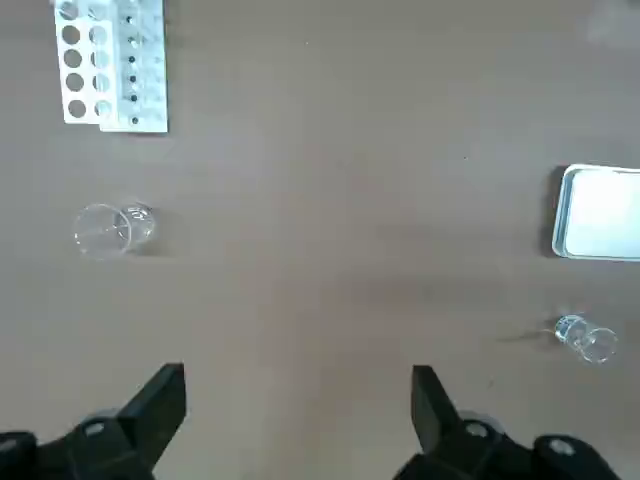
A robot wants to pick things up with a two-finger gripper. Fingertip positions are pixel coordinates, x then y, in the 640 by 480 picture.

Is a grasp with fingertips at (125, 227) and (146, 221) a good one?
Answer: Yes

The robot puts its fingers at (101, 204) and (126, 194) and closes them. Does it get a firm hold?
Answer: No

